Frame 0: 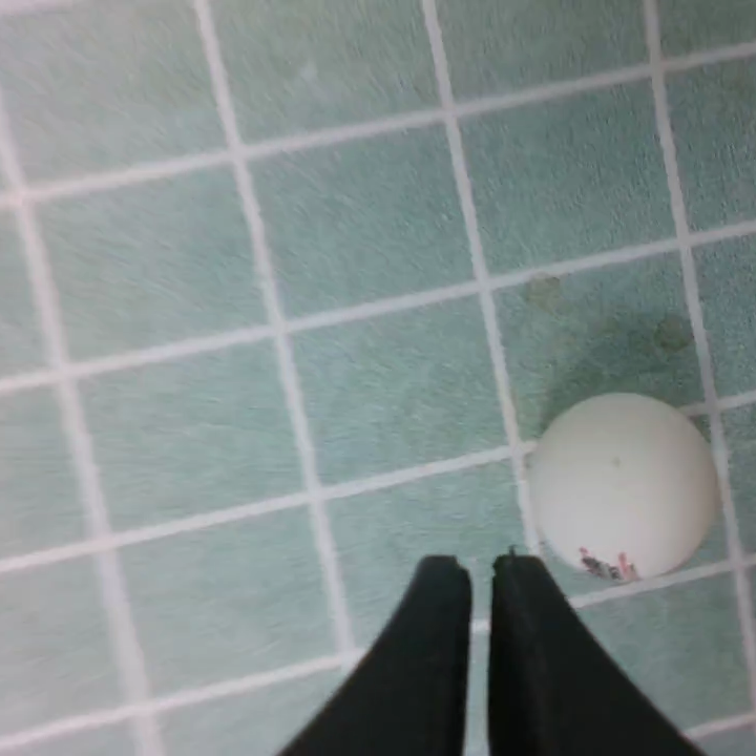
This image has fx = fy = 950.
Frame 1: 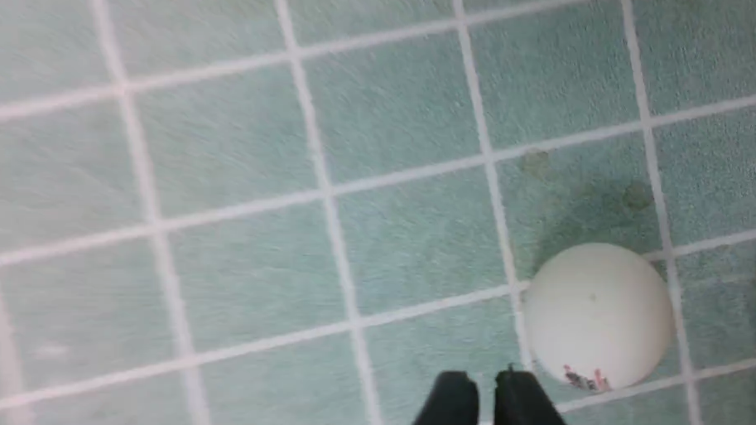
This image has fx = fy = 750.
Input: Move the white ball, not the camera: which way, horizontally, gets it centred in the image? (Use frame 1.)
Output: left
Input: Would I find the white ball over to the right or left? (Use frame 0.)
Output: right
